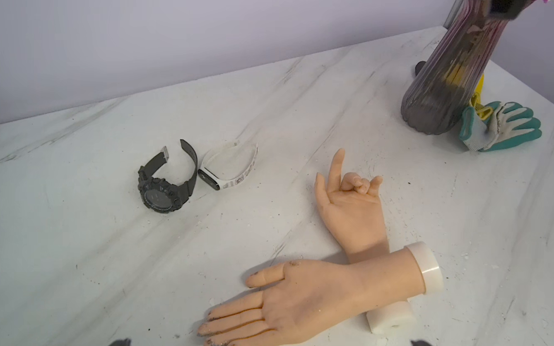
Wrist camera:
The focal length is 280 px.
Given 76 centimeters, is the surface at 273,93 nearer the camera than that?
yep

Range to the surface at 523,213? (in centimetres)
~42.9 centimeters

Which one is farther, camera-wise: the surface at 309,188 or the surface at 376,36?
the surface at 376,36

How far from the camera would you say the surface at 159,64 is? (in centimetres)
~57.3 centimeters

Give me the range from the camera to the surface at 156,272. (in centimetres)
~34.2 centimeters

What's the distance from my viewpoint to the surface at 446,274? (in centimetres)
~36.0 centimeters

Based on this photo, what's the distance between the surface at 309,188 and the surface at 523,213? (in centimetres)
~33.1 centimeters

